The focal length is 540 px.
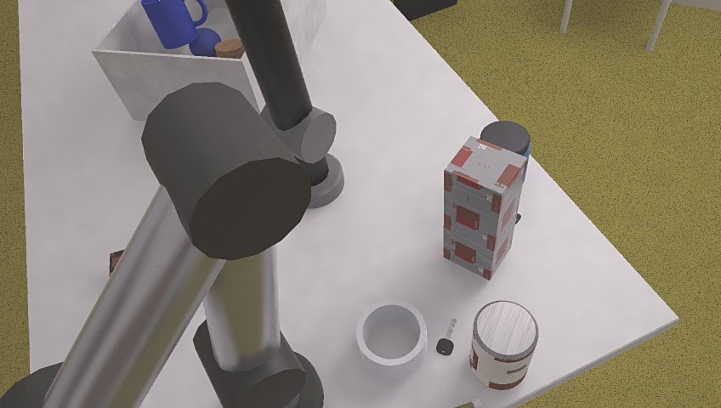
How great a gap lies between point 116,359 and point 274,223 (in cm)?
15.5

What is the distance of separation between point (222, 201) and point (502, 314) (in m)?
0.40

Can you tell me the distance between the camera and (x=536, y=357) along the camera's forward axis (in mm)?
708

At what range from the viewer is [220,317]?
0.48 meters

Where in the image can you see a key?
(446, 342)

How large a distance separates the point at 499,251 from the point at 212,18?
926 mm

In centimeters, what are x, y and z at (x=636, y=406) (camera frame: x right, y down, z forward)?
(76.6, 56.3, 149.3)

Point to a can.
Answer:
(502, 344)

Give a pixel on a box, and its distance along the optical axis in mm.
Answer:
(481, 205), 663 mm

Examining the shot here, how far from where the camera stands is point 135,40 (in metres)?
1.07

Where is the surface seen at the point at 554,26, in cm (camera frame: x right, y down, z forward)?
(92.4, -84.3, 255.7)

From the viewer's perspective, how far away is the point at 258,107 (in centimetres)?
97.6

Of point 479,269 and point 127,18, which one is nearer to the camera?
point 479,269

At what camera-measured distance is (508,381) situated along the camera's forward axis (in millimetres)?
658

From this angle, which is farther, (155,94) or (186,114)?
(155,94)

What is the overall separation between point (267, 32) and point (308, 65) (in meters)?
0.50

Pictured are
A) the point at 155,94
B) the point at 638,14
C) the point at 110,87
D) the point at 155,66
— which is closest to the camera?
the point at 155,66

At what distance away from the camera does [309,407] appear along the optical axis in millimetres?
668

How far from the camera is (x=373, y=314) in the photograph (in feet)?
2.40

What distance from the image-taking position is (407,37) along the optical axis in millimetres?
1161

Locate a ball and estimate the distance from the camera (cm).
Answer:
(204, 42), 107.4 cm
